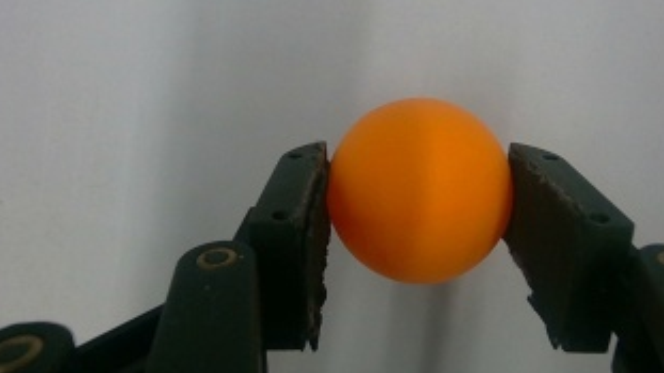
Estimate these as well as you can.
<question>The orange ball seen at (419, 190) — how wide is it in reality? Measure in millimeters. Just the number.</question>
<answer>35</answer>
